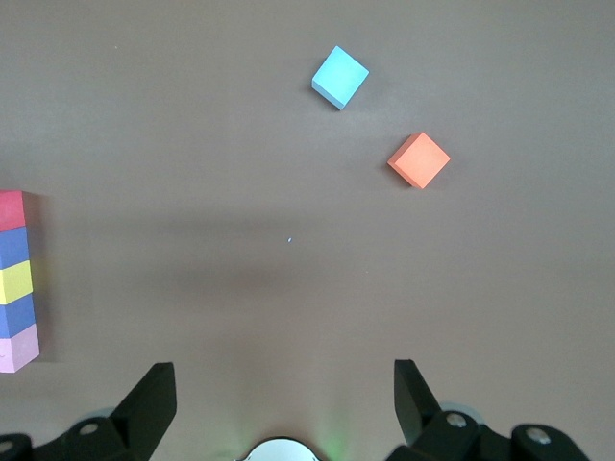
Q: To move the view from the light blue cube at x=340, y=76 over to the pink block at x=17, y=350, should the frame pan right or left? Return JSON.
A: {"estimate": "left"}
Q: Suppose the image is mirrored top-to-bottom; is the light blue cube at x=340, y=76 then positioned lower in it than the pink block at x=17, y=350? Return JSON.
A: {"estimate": "yes"}
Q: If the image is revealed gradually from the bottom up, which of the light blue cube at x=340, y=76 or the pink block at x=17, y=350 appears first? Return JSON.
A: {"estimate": "the pink block"}
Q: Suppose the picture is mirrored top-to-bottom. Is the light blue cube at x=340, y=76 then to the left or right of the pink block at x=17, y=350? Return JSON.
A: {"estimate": "right"}
